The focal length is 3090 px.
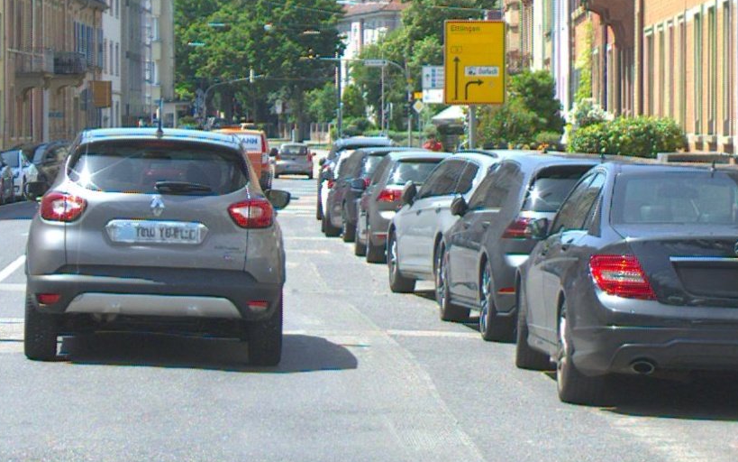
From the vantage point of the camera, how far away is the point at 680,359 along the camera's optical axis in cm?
1734

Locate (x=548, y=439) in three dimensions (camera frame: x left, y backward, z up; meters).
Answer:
(-0.89, -15.54, -1.04)

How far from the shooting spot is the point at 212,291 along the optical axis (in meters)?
19.8

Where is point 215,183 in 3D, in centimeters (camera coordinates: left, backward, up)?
(99, -1995, 30)

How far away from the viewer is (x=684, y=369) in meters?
17.7

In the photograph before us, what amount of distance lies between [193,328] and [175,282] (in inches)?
37.5

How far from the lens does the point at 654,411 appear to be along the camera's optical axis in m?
17.5

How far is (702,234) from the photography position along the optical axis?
17.1 metres

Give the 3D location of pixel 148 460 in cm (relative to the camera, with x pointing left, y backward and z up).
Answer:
(102, -1425, -105)

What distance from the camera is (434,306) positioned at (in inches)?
1067

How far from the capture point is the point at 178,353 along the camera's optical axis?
20979 mm

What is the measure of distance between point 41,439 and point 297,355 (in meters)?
5.44

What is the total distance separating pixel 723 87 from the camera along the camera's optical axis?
49.0 meters

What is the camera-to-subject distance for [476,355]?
21070mm
